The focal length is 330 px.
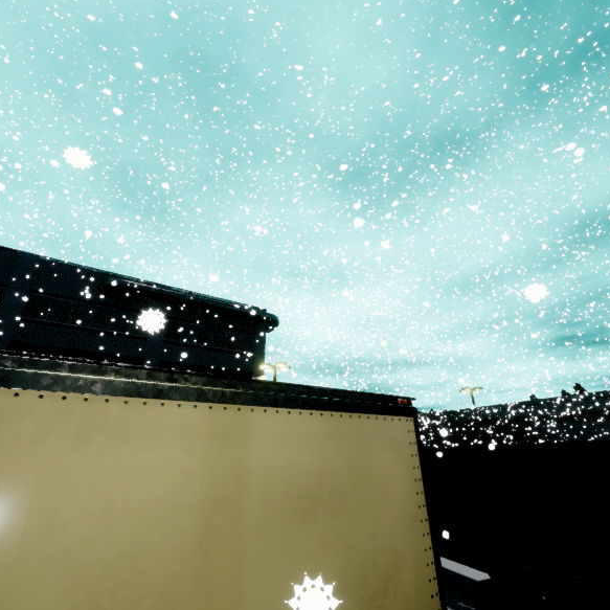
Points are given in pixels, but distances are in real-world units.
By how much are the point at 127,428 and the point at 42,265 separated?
24.2m

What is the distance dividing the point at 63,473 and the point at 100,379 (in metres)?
0.57

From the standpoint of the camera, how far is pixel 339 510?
290cm

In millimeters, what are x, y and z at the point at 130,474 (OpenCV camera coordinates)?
(-1141, 1109, 2141)

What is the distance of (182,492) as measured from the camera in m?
2.27

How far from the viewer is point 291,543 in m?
2.57

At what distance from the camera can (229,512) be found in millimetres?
2399

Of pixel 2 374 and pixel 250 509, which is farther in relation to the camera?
pixel 250 509

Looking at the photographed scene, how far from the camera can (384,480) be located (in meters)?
3.30

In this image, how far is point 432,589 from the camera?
3.16m

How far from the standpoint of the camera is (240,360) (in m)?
26.0

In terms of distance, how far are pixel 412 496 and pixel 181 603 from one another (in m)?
2.32

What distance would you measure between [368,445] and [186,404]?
186 centimetres

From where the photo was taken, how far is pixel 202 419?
252cm

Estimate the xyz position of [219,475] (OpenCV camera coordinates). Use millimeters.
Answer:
(-639, 1267, 2447)

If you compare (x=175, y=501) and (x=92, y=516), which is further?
(x=175, y=501)

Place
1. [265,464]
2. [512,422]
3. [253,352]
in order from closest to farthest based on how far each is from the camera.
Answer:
[265,464] < [253,352] < [512,422]

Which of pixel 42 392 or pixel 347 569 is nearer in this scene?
pixel 42 392

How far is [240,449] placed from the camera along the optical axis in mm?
2604

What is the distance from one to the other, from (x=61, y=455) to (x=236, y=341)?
2502 centimetres

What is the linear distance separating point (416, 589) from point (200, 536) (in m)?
2.18

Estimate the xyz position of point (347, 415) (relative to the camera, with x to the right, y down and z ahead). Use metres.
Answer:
(0.42, 1.11, 3.33)

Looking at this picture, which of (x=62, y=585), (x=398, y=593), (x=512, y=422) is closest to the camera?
(x=62, y=585)
